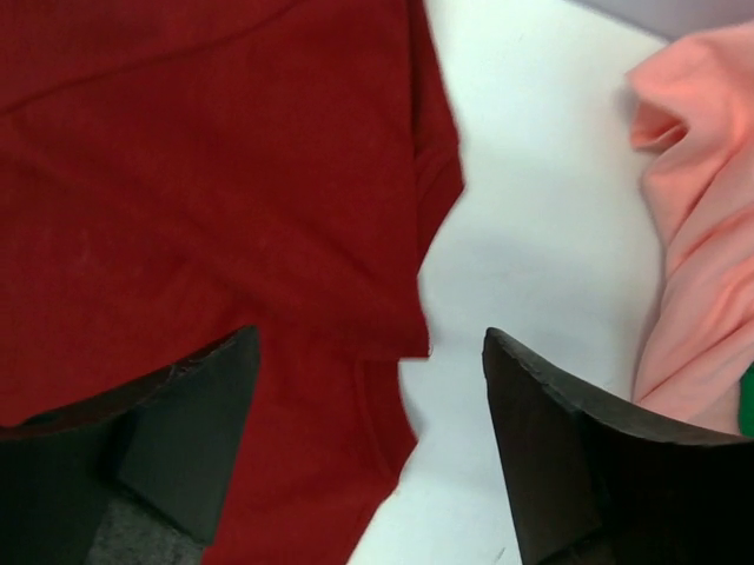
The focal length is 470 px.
The pink t-shirt at pixel (695, 236) is the target. Which way does the red hem at pixel (415, 344) have to move in the image to reach it, right or left? Right.
If the pink t-shirt at pixel (695, 236) were slid to the red hem at pixel (415, 344), which way would it move in the image, down or up? Down.
